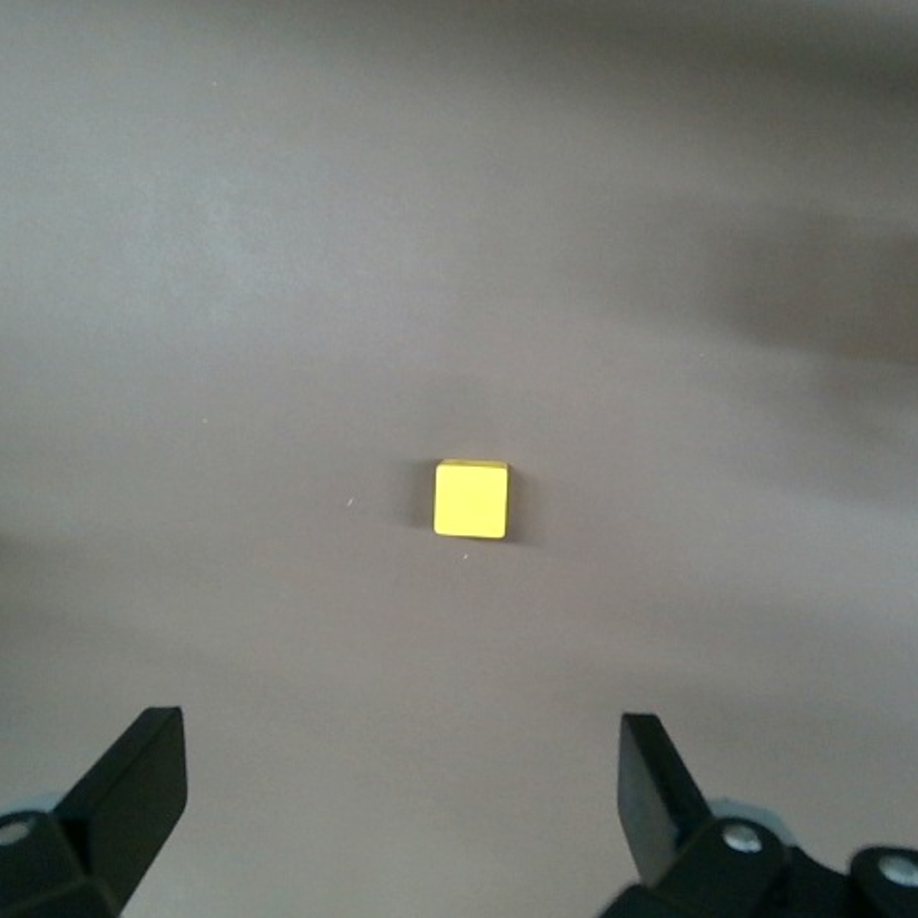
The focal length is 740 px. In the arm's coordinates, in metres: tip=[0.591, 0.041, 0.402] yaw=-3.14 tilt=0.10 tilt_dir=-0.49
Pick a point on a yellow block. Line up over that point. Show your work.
Yellow block: at (473, 488)
Going straight down, the gripper lands at: (483, 511)
Error right in the image ≈ -0.008 m
Error up in the image ≈ 0.016 m
Image right, in the arm's axes = (cos(yaw), sin(yaw)) = (cos(-3.14), sin(-3.14)) = (-1.000, -0.002)
Image up, in the arm's axes = (-sin(yaw), cos(yaw)) = (0.002, -1.000)
Move = error right × image right + error up × image up = -0.008 × (-1.000, -0.002) + 0.016 × (0.002, -1.000) = (0.008, -0.016) m
Goal = tip + move = (0.591, 0.041) + (0.008, -0.016) = (0.599, 0.025) m
Distance to move = √(0.008² + (-0.016)²) = 0.018 m
Lined up to begin with (within 0.02 m)? 0.018 < 0.02, so yes
